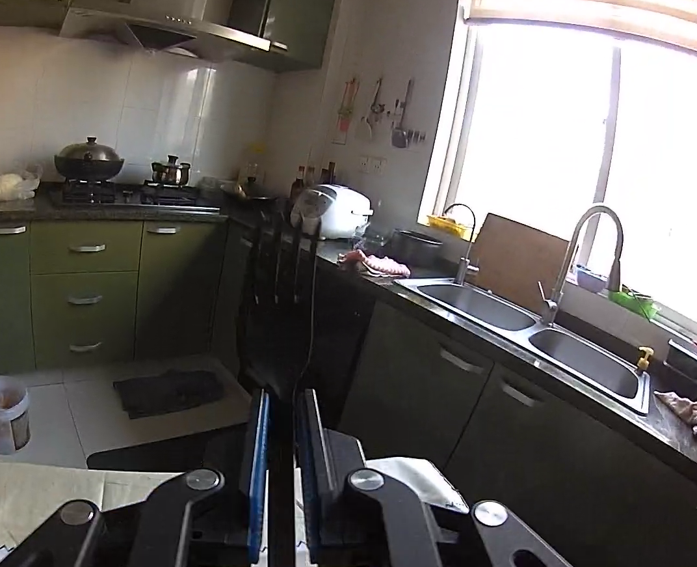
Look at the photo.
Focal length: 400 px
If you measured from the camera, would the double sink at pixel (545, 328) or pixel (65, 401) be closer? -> the double sink at pixel (545, 328)
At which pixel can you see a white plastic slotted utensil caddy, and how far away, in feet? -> not in this picture
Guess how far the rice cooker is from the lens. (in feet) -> about 5.1 ft
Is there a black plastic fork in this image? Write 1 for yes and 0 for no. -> 1
